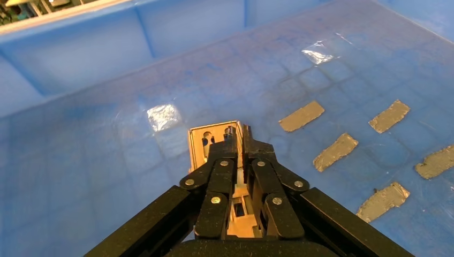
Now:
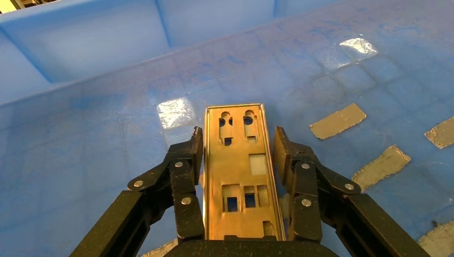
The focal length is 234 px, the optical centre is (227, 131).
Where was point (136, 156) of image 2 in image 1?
[132, 156]
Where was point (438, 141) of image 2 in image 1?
[379, 127]
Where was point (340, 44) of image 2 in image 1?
[302, 50]
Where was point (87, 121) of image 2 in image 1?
[83, 129]
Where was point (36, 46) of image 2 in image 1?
[31, 63]
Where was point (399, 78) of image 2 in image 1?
[350, 78]
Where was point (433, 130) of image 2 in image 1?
[375, 119]
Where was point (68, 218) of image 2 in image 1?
[77, 213]
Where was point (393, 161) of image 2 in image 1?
[345, 146]
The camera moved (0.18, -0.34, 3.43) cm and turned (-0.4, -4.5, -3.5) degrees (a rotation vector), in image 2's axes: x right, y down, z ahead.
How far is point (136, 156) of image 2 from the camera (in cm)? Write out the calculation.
Same point in image 1: (132, 156)
Lens distortion: small
Corrected for the turn = (132, 156) rotated by (0.4, 4.5, 3.5) degrees = (152, 149)
Shift in x = 152 − 136 = 16 px
Pixels from centre = 152 − 227 = -75 px
Depth = (focal length × move right − pixels from centre × move ahead) / shift = (234 × 0.18 − (-75) × 3.43) / 16 = (42.12 − (-257.25)) / 16 = 299.37 / 16 = 18.7 cm
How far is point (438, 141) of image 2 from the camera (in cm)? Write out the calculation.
Same point in image 1: (379, 127)
Lens distortion: small
Corrected for the turn = (379, 127) rotated by (0.4, 4.5, 3.5) degrees = (407, 135)
Shift in x = 407 − 438 = -31 px
Pixels from centre = 407 − 227 = 180 px
Depth = (focal length × move right − pixels from centre × move ahead) / shift = (234 × 0.18 − 180 × 3.43) / (-31) = (42.12 − 617.4) / (-31) = -575.28 / (-31) = 18.6 cm
